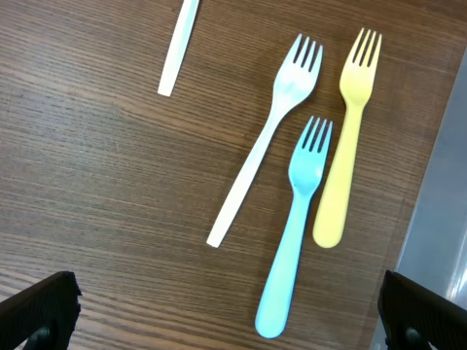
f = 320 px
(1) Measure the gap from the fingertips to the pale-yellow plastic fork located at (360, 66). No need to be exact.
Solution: Distance is 20 centimetres.
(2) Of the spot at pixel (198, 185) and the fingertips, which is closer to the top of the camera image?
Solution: The spot at pixel (198, 185) is closer to the top edge than the fingertips.
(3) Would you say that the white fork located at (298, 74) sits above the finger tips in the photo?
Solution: Yes.
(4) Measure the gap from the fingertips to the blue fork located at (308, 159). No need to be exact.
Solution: Distance is 15 centimetres.
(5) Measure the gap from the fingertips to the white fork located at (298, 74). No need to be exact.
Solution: Distance is 17 centimetres.
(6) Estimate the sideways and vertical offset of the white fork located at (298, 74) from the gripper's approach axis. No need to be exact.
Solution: The gripper should go 5 centimetres right and 4 centimetres up.
